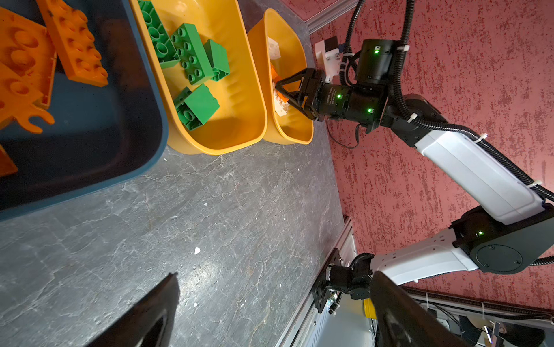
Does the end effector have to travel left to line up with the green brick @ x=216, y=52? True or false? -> true
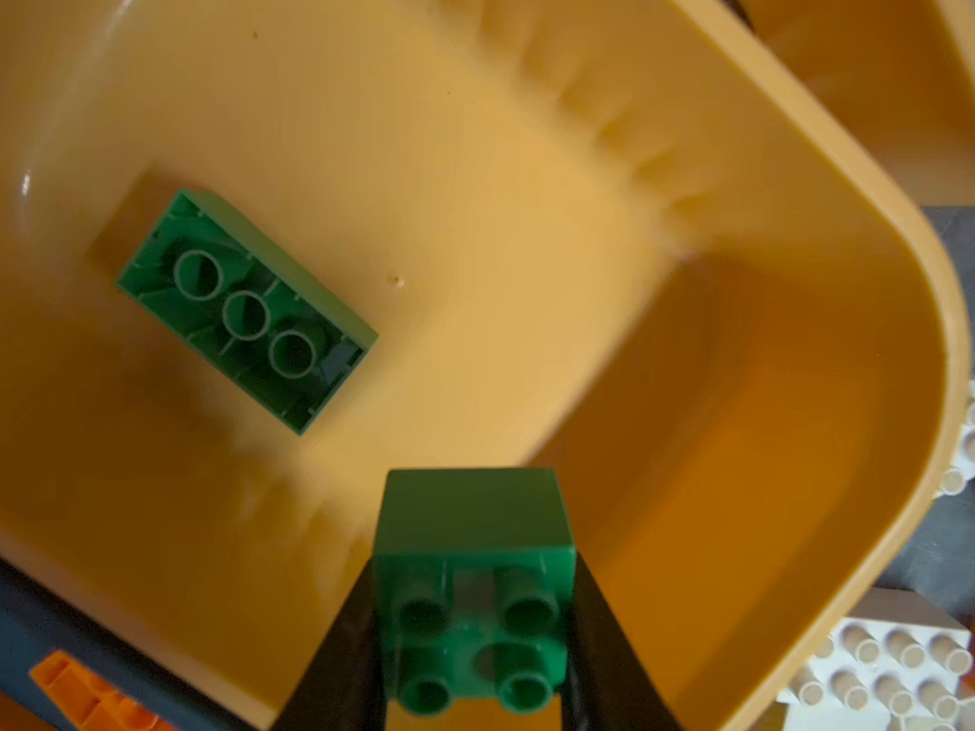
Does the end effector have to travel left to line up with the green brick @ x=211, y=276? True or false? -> true
